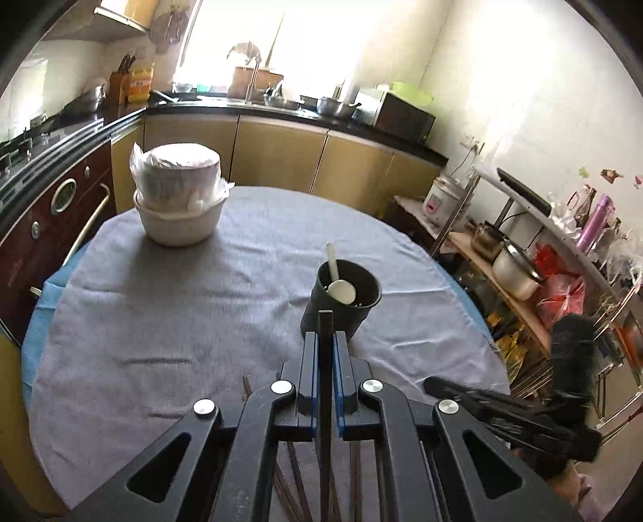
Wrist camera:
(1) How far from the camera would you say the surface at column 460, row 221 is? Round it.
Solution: Maybe 106 centimetres.
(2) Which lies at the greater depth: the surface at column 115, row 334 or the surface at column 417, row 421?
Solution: Looks like the surface at column 115, row 334.
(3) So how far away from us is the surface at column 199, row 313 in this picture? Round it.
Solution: Roughly 30 centimetres from the viewpoint.
